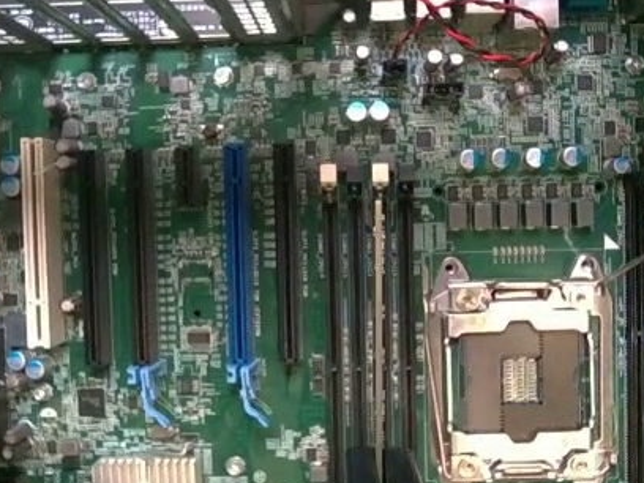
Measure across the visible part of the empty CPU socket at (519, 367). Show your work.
Real size: about 8.3 cm
Edges: (518, 283), (522, 482)
Apparent size = sqrt((522 - 518)^2 + (482 - 283)^2) = 199 px
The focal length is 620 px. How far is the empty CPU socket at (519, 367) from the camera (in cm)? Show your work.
Depth = focal length * real size / apparent size = 620 * 8.3 / 199 = 25.9 cm
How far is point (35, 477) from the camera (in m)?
0.267
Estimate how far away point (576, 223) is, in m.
0.253
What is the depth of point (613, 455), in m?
0.255
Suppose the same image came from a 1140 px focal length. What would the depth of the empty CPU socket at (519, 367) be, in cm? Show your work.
Depth = focal length * real size / apparent size = 1140 * 8.3 / 199 = 47.5 cm
